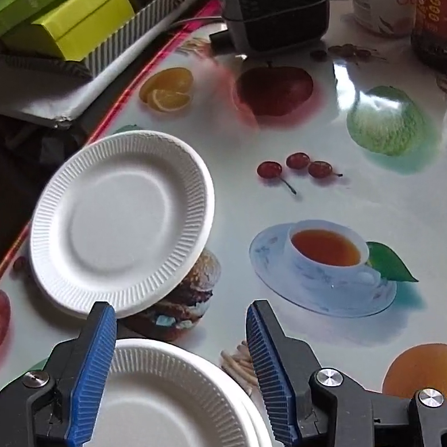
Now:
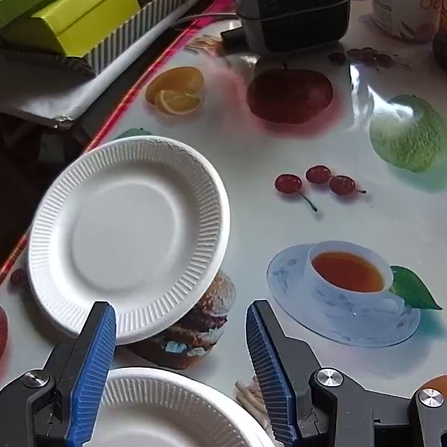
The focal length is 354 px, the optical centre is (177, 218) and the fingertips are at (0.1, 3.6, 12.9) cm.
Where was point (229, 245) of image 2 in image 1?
[214, 226]
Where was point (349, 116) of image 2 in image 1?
[330, 108]
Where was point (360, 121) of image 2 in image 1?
[341, 112]
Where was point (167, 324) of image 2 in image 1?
[157, 298]
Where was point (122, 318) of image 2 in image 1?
[116, 297]
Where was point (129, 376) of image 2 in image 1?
[122, 347]
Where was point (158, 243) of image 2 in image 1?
[150, 227]
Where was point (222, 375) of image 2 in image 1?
[208, 345]
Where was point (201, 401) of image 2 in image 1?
[189, 369]
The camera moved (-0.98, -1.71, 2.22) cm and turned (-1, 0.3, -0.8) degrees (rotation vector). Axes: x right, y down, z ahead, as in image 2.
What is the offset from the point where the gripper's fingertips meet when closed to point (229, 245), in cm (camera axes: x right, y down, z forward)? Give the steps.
Same point in image 1: (214, 226)
Lens distortion: small
Without the rotation = (214, 226) rotated by (1, -0.3, 0.8) degrees = (212, 220)
Parallax in y = 220 - 245 = -25 px
Pixels from centre = 220 - 218 = 2 px
Depth = (focal length * move down - pixels from centre * move ahead) / parallax = (354 * (-1.71) - 2 * 2.22) / (-25) = (-605.34 - 4.44) / (-25) = -609.78 / (-25) = 24.4 cm
Right of the camera = (x - centre x) * depth / focal length = (229 - 177) * 24.4 / 354 = 3.6 cm
Down from the camera = (y - centre y) * depth / focal length = (245 - 218) * 24.4 / 354 = 1.9 cm
Offset = (right, down, depth) - fingertips = (3.6, 1.9, 24.4) - (0.1, 3.6, 12.9) = (3.5, -1.7, 11.5) cm
Between the fingers? no
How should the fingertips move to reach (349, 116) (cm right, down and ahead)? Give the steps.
Same point in image 1: (330, 108)
Lens distortion: too large to triangulate
Estimated depth: about 27.3 cm
Right of the camera: about 14.9 cm
Down from the camera: about -8.8 cm
Offset = (right, down, depth) - fingertips = (14.9, -8.8, 27.3) - (0.1, 3.6, 12.9) = (14.8, -12.4, 14.4) cm
Between the fingers? no
